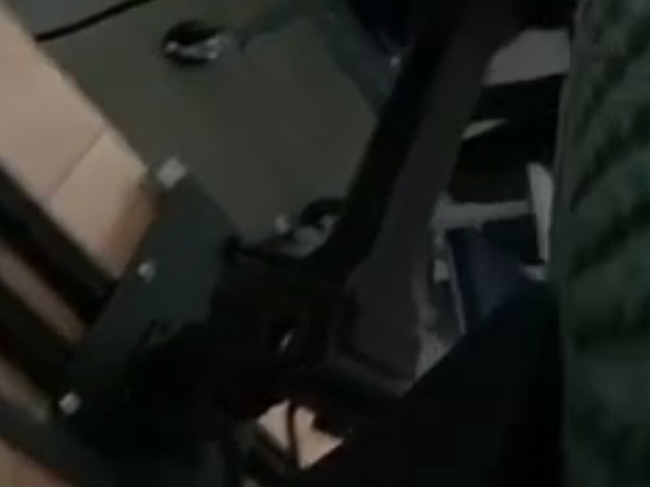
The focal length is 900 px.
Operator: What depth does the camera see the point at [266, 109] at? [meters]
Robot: 2.610 m.
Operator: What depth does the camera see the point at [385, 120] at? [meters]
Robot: 0.516 m.
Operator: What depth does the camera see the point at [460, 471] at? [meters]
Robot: 0.064 m.
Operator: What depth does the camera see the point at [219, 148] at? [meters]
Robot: 2.351 m.
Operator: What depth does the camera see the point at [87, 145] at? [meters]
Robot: 0.611 m.
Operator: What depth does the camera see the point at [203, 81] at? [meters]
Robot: 2.397 m.
